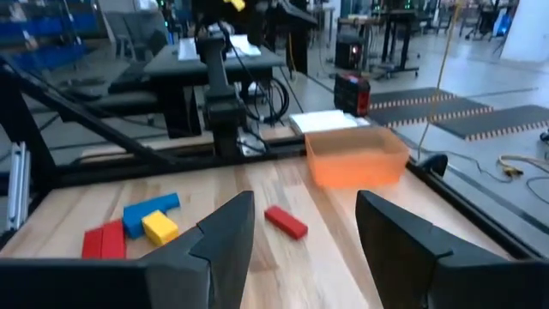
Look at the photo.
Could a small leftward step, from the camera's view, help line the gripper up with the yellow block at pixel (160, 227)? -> yes
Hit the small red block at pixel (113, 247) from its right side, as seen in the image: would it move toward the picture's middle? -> no
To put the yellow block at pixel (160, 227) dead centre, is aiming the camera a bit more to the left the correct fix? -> yes
